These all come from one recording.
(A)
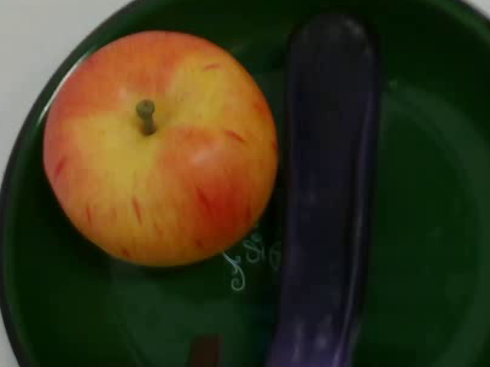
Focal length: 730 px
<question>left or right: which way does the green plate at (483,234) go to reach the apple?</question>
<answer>Left</answer>
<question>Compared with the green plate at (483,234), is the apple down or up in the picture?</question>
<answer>Up</answer>
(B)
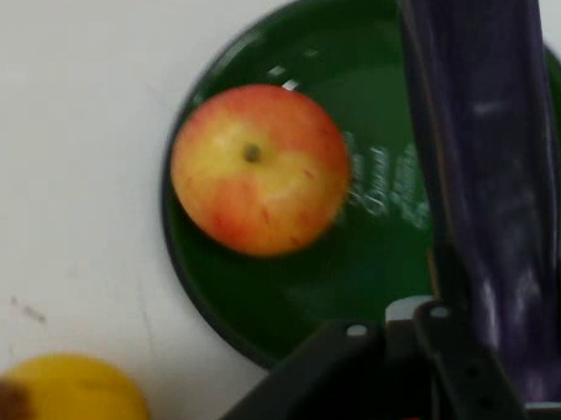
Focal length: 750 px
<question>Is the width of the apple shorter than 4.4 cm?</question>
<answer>No</answer>
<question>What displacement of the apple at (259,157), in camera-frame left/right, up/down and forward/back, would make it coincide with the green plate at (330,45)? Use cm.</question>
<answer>2.7 cm right, 6.8 cm up and 7.9 cm forward</answer>
